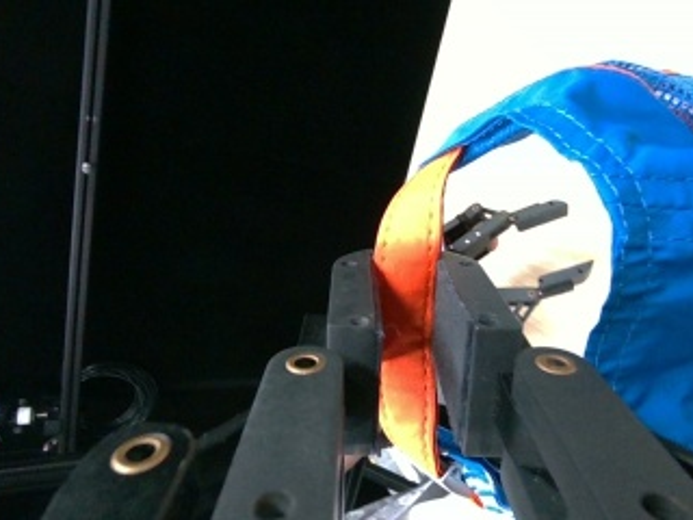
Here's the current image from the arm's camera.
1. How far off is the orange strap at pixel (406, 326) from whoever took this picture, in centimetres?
It's about 11.3 cm away.
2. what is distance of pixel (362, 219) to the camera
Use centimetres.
144.8 cm.
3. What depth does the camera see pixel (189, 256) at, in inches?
I'd say 50.7 in.
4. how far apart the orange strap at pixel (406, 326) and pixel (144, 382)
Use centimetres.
144.8 cm or so.
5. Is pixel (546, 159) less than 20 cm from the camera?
nope
